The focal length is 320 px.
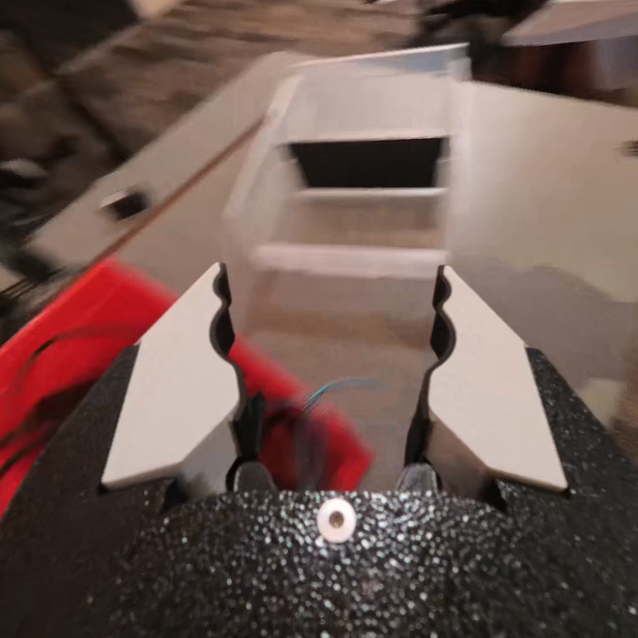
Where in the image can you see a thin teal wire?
[339, 383]

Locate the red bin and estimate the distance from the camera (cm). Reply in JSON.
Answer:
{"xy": [30, 369], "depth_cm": 30.8}

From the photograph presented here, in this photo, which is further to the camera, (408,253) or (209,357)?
(408,253)

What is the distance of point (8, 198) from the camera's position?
1749 mm

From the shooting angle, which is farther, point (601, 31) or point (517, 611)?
point (601, 31)

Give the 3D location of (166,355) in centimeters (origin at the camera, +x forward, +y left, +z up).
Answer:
(8.7, 3.9, -0.9)

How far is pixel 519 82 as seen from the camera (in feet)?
4.69

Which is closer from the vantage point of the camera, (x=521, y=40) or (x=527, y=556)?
(x=527, y=556)

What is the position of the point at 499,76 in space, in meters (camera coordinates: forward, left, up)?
(1.567, -0.954, 1.284)

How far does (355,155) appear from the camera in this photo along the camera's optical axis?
1.223 ft

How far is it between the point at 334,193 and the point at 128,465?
425 mm

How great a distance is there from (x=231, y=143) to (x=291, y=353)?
413 millimetres

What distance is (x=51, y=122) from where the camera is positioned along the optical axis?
7.883 ft

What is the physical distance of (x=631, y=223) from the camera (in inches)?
12.61

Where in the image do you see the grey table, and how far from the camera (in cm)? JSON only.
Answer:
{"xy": [532, 202], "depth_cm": 35.9}

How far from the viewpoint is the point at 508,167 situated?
390 millimetres

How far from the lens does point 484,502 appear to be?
0.06m

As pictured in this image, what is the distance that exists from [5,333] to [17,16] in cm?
377.9

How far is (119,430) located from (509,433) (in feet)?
0.26

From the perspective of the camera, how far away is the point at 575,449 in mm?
64
